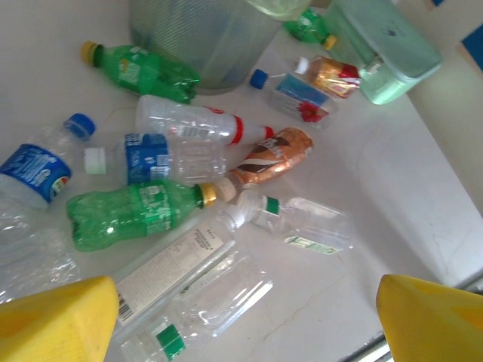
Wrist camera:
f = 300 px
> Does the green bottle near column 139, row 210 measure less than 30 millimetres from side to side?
no
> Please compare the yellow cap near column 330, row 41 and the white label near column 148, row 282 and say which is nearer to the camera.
the white label
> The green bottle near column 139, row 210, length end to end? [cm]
around 15.7 centimetres
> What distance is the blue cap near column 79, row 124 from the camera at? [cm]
around 34.5 centimetres
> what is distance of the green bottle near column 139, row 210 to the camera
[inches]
around 12.0 inches
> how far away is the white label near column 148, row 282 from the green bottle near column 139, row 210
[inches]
around 2.8 inches
